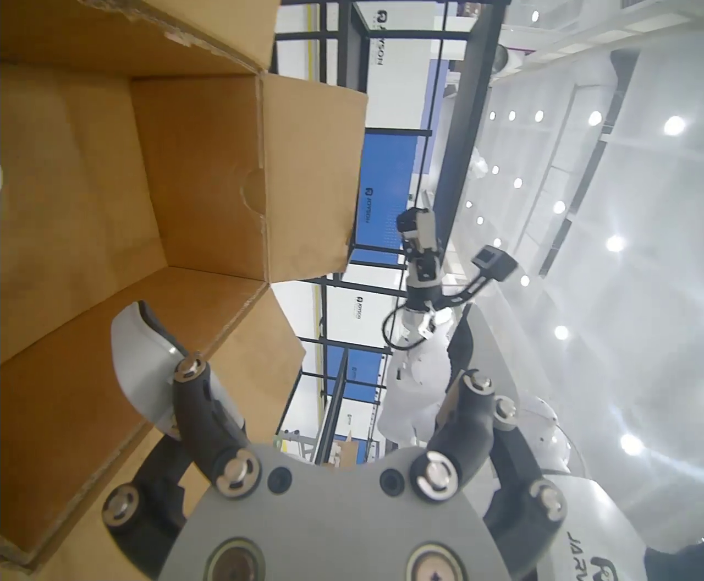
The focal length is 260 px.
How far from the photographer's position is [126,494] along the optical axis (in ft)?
0.222

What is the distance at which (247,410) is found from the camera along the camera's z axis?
0.894 feet

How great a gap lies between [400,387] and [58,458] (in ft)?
1.395

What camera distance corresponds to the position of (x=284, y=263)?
33.9cm

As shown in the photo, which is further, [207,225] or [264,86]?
[207,225]

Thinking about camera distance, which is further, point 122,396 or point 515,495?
point 122,396

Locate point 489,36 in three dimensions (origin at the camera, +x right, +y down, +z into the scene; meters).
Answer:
(0.339, -0.572, 0.532)

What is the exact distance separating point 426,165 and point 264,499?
311.0cm

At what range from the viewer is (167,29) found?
5.47 inches

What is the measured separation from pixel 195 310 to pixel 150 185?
0.171 m

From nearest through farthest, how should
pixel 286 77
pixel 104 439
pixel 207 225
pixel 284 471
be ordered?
1. pixel 284 471
2. pixel 104 439
3. pixel 286 77
4. pixel 207 225

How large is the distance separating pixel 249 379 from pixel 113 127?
299mm

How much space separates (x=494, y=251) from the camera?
0.361m

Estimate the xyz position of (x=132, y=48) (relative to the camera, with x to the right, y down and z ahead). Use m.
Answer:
(-0.143, -0.174, 0.167)

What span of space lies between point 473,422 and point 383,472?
0.095 ft

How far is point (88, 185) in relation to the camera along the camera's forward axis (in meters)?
0.241

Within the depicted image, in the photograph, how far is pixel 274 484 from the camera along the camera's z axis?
6.0 centimetres

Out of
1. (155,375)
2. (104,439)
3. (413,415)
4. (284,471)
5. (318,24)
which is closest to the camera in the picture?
(284,471)

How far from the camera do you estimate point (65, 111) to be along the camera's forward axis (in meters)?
0.205

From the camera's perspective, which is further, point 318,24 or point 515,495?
point 318,24

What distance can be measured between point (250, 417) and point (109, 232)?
0.250 metres

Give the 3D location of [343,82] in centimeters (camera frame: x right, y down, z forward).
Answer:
(1.8, -54.2, 64.9)

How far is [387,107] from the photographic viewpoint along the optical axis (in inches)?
94.19
